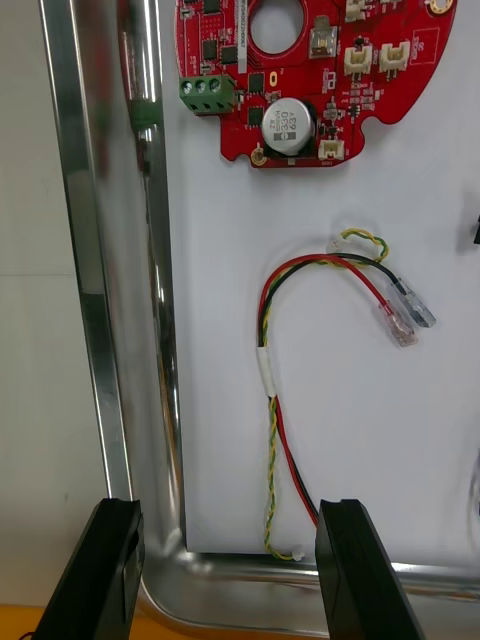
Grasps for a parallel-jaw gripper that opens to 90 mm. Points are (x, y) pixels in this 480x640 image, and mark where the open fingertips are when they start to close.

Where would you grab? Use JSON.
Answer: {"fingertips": [[210, 46], [214, 142]]}

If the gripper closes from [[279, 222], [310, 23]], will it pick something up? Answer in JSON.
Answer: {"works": true}

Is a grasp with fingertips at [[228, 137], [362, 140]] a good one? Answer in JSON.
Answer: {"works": true}

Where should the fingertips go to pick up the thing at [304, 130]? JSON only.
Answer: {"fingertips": [[256, 177], [331, 81]]}

